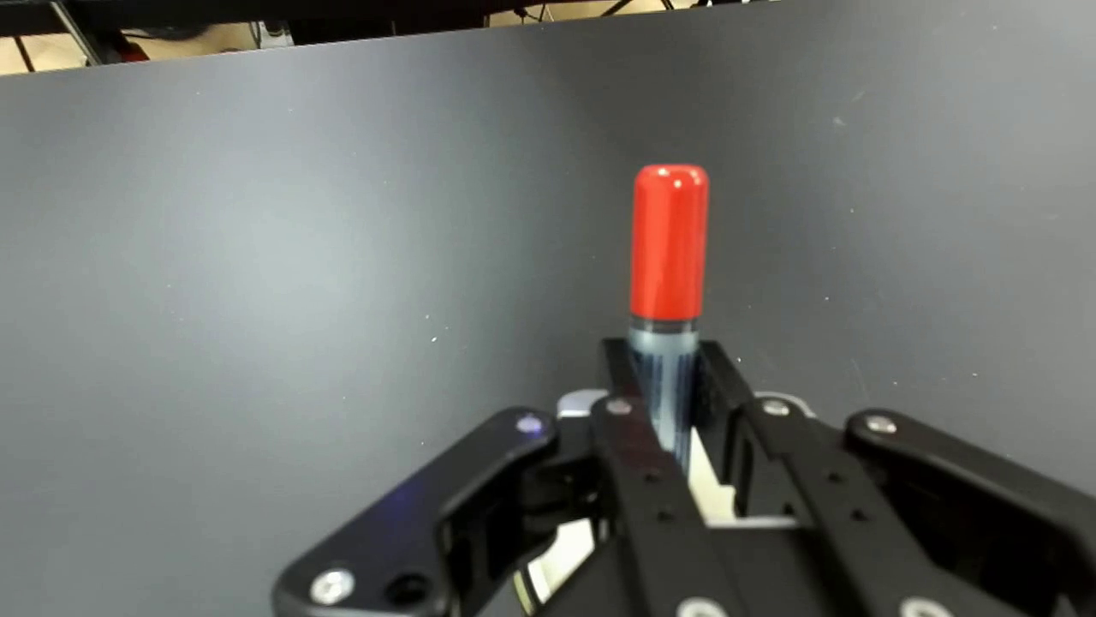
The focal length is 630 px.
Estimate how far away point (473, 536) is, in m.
0.100
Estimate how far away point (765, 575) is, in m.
0.086
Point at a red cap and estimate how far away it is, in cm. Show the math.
Position in the image: (671, 185)
Endpoints: (667, 320), (671, 165)
Size in the image = sqrt((671 - 667)^2 + (320 - 165)^2) = 155 px
Physical size ≈ 3.8 cm
Distance = focal length * physical size / size in the image = 630 * 3.8 / 155 = 15.4 cm
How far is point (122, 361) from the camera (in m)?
0.287
